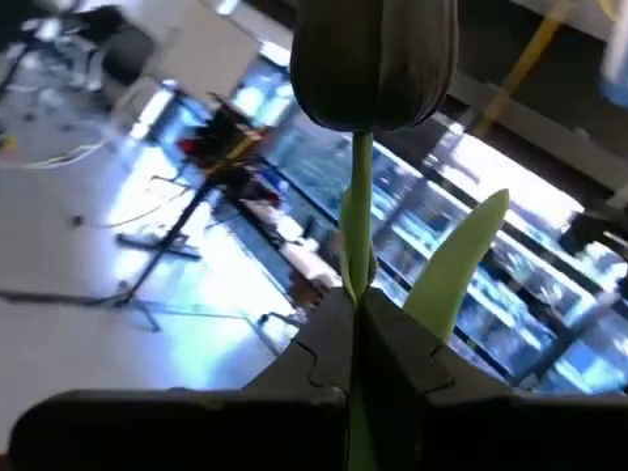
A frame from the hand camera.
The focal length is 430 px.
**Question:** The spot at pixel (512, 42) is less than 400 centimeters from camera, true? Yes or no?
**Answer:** Yes

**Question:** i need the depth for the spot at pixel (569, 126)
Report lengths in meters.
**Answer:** 2.853 meters

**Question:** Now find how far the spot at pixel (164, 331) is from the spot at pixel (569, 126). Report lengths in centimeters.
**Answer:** 290.0 centimeters

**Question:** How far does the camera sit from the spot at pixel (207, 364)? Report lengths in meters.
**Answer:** 2.317 meters

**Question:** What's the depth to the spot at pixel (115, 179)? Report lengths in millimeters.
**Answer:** 3717 millimeters

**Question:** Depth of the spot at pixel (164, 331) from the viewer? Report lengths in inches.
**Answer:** 91.3 inches

